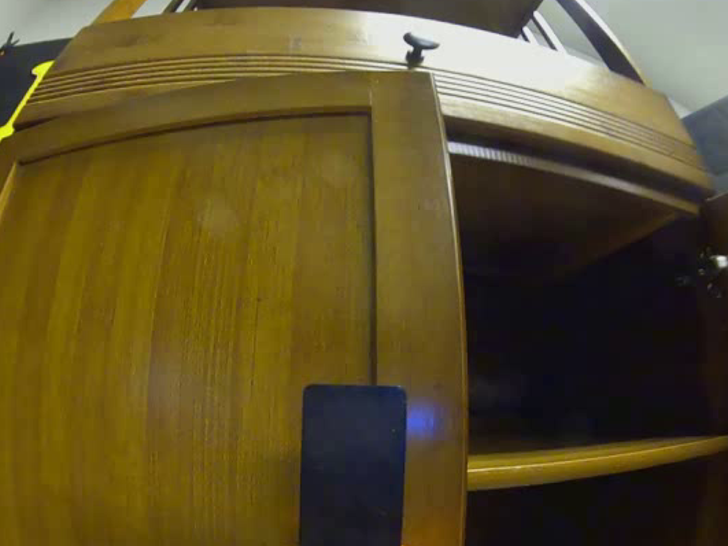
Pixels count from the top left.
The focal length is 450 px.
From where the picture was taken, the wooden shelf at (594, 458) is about 211 millimetres away.
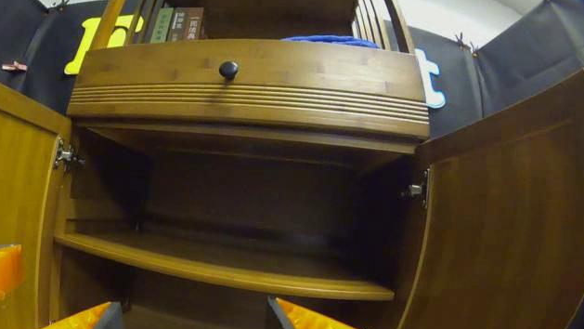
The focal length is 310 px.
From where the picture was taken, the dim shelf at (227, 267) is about 443 millimetres away.
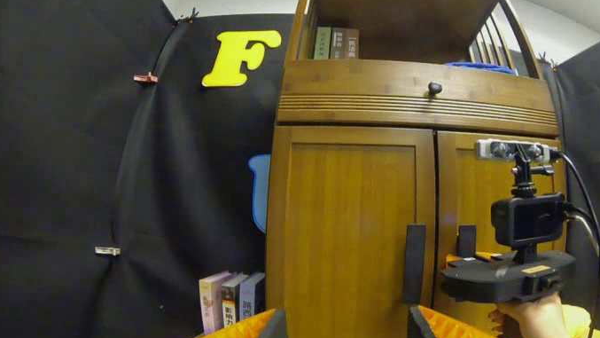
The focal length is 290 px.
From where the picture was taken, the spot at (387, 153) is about 467 millimetres away.
